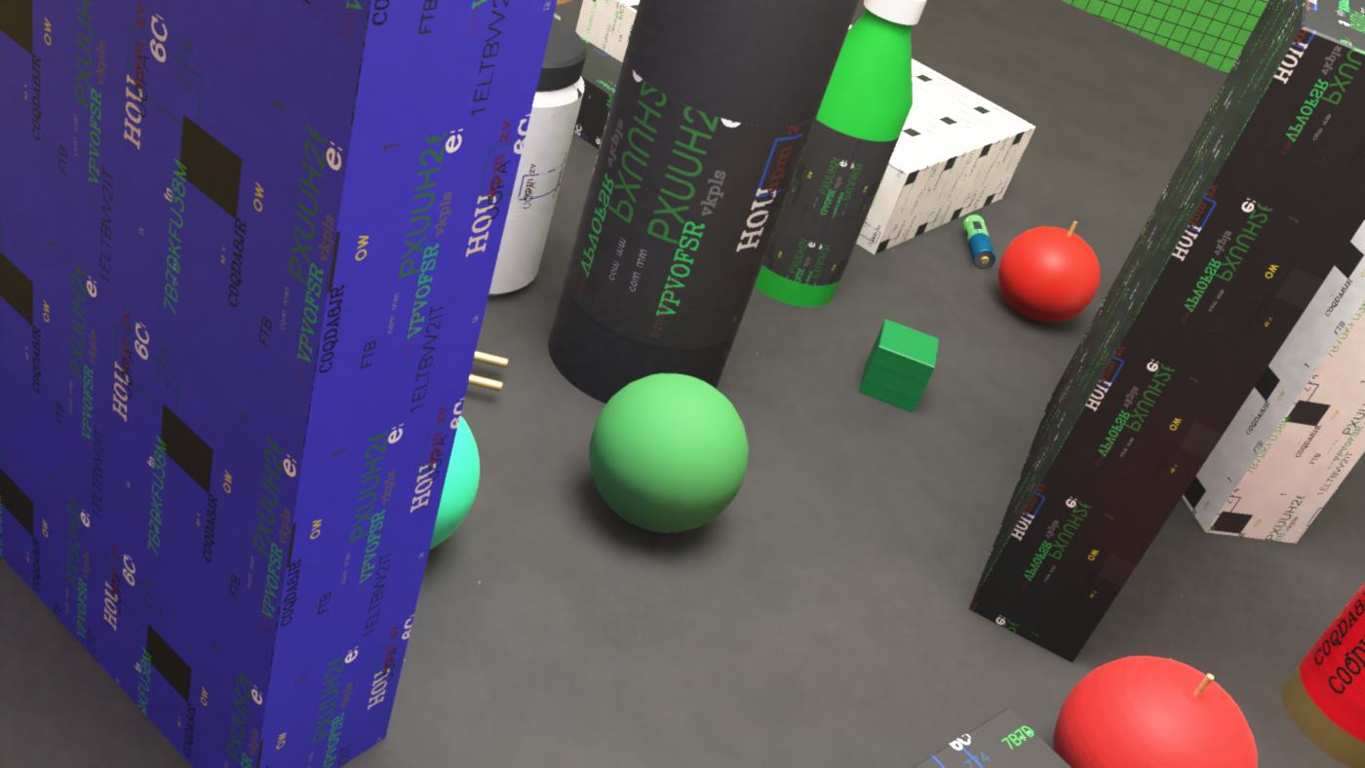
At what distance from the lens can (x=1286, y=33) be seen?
18.13 inches

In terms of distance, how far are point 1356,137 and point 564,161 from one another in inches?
13.92

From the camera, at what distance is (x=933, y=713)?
1.699 ft

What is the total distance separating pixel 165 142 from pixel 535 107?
30.6 centimetres

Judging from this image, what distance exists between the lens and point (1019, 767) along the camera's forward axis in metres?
0.45

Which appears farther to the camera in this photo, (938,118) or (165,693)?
(938,118)

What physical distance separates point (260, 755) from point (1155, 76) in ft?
3.97

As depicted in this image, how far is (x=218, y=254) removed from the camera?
0.31 m

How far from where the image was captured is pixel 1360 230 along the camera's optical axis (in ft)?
1.98

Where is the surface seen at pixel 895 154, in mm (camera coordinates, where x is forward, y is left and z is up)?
(812, -132, 142)

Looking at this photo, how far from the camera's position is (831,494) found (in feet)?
2.02

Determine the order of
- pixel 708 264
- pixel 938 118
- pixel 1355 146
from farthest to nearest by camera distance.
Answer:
pixel 938 118
pixel 708 264
pixel 1355 146

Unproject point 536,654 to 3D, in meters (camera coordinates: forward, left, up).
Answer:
(0.485, 0.054, -0.100)

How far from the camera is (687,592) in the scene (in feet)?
1.75

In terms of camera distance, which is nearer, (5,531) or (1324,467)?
(5,531)

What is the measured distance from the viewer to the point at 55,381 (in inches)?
15.13

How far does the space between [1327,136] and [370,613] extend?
1.126 feet

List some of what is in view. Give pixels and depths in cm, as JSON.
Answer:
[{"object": "ball", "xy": [668, 452], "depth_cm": 51.6}, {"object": "bottle", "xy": [843, 157], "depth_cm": 69.6}]
